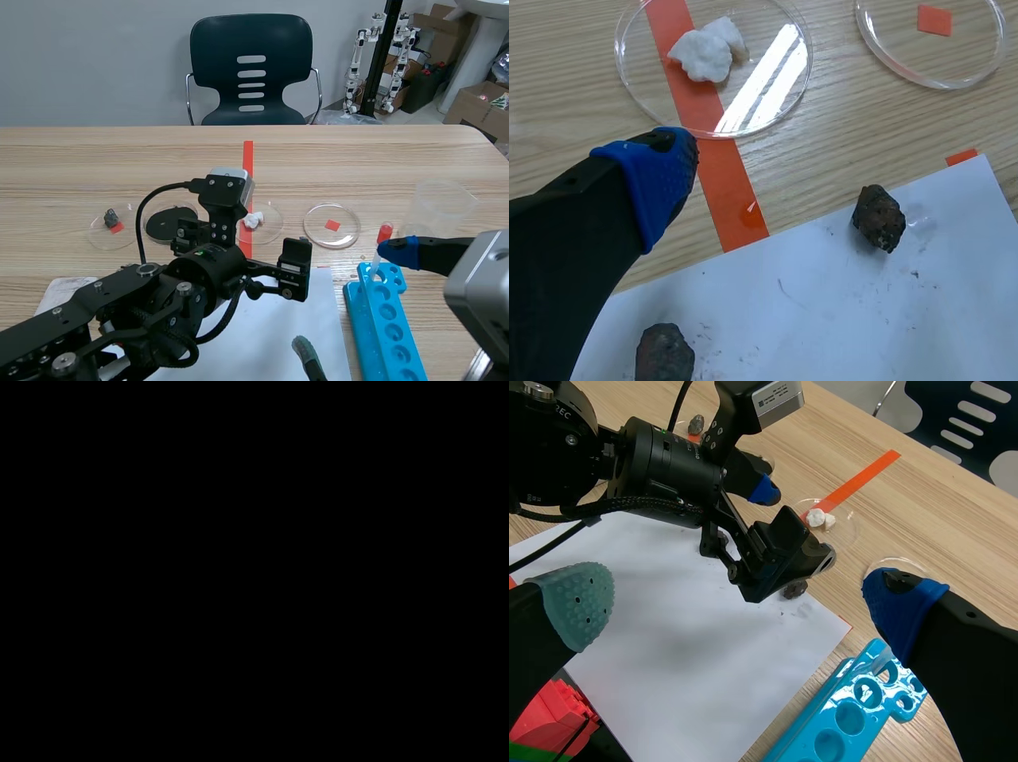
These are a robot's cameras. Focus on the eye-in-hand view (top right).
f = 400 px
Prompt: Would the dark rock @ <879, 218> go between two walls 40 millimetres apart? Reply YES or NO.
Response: YES

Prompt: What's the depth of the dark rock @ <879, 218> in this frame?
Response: 16.6 centimetres

